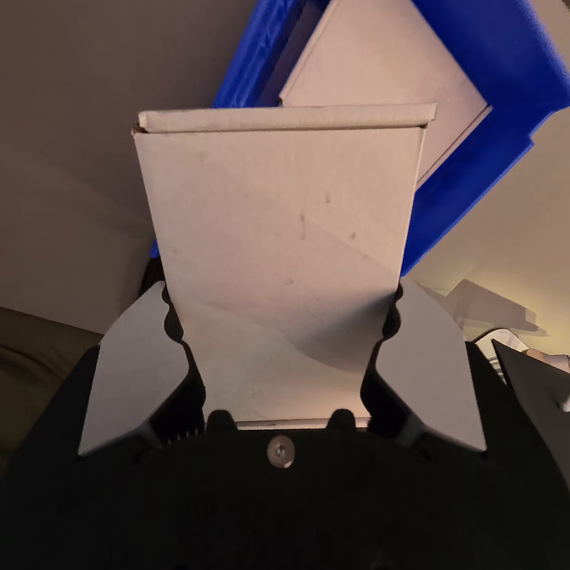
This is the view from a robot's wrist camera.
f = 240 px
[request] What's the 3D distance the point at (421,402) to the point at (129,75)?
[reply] 33.2 centimetres
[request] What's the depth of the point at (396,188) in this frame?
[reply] 9.0 centimetres
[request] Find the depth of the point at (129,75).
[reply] 22.4 centimetres
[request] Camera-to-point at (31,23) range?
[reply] 20.2 centimetres
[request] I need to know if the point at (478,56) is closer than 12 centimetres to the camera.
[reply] no
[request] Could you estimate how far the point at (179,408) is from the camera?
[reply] 6.7 centimetres
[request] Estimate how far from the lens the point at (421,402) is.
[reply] 6.3 centimetres
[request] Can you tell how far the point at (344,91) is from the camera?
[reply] 19.7 centimetres
